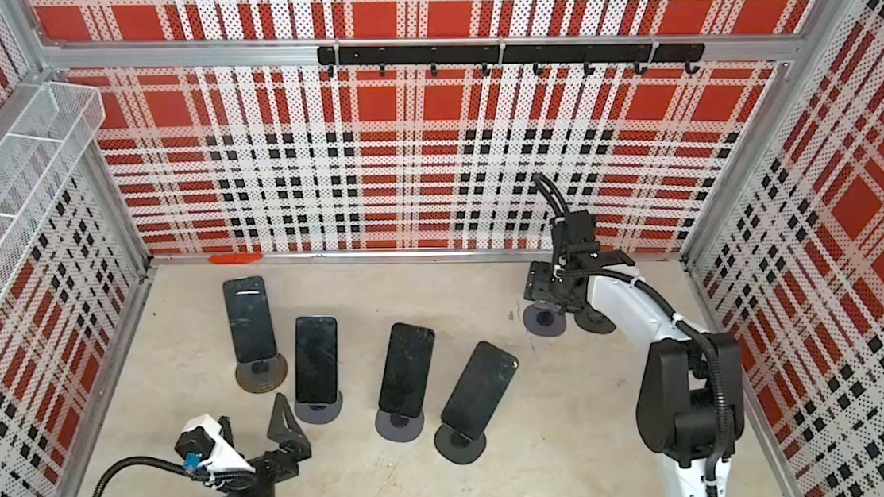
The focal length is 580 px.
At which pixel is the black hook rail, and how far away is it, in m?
(380, 56), 0.890 m
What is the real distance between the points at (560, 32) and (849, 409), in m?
0.71
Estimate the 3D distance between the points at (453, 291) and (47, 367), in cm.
74.0
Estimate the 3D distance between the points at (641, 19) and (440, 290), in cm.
57.3
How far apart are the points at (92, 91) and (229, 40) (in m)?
0.22
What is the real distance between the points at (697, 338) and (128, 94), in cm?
94.2
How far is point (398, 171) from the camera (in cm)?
113.1
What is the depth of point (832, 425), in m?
0.89
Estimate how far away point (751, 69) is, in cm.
95.7
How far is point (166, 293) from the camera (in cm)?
118.8
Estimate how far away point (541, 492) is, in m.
0.91
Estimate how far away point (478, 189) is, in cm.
116.9
